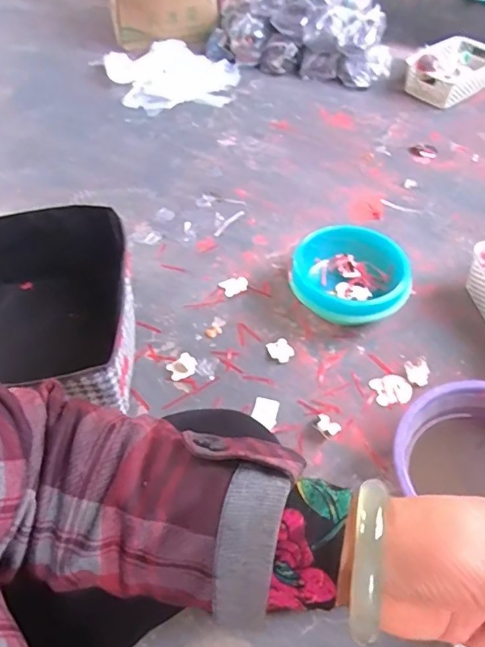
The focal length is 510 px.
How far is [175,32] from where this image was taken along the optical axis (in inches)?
70.51

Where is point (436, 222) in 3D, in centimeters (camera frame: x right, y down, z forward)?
(47.7, -24.9, 125.6)

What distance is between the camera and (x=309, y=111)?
156.5cm

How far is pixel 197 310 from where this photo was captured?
1.067 metres

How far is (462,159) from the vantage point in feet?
4.696

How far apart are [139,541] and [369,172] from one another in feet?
4.196

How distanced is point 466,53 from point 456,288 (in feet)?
3.213

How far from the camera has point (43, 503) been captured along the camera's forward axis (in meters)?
0.278

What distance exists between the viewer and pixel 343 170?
137.0 centimetres

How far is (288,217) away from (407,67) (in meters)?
0.768

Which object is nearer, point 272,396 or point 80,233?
point 272,396

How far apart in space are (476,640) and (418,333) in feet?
2.742

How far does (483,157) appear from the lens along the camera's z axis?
1.424 m

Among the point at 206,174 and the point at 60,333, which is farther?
the point at 206,174

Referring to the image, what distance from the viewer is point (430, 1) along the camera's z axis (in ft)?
5.576

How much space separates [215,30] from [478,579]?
190.7cm

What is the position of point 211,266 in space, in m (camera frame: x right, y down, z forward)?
(-0.070, -0.130, 1.153)

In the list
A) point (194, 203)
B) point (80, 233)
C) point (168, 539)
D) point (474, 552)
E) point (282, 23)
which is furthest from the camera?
point (282, 23)

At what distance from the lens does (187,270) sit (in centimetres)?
115.6

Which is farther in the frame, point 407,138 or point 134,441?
point 407,138

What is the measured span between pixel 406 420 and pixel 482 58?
4.668 ft

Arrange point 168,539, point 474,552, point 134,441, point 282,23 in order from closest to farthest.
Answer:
point 474,552 → point 168,539 → point 134,441 → point 282,23

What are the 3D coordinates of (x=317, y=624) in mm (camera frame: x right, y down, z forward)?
(105, 419, 711)
